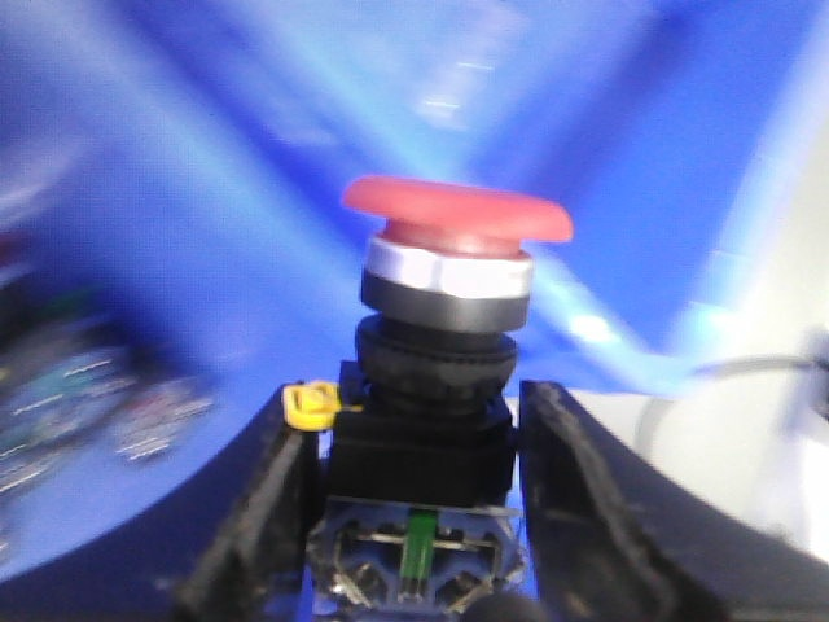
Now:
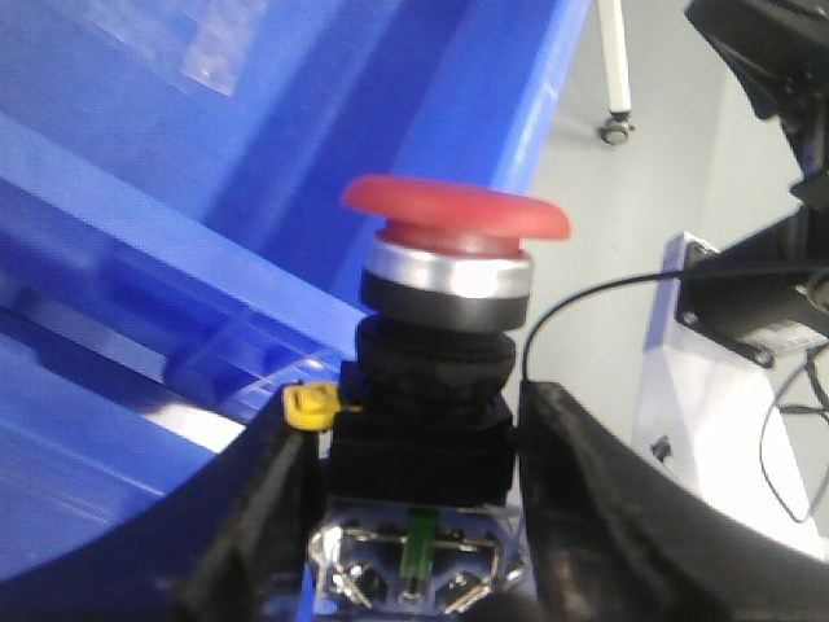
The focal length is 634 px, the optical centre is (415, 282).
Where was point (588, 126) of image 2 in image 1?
hidden
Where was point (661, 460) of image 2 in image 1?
hidden
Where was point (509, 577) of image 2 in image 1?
moved
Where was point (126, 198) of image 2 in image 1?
hidden
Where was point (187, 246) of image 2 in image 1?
hidden
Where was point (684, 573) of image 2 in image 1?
on the gripper
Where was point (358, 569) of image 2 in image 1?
moved
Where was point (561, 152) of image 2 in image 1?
hidden
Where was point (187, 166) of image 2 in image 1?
hidden
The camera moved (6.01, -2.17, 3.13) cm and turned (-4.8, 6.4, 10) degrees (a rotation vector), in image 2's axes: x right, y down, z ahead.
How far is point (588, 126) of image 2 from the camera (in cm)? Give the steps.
In image 1: hidden, so can't triangulate
Depth ~ 172.5 cm
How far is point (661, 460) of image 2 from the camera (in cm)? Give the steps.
In image 1: hidden, so can't triangulate
Depth ~ 55.4 cm
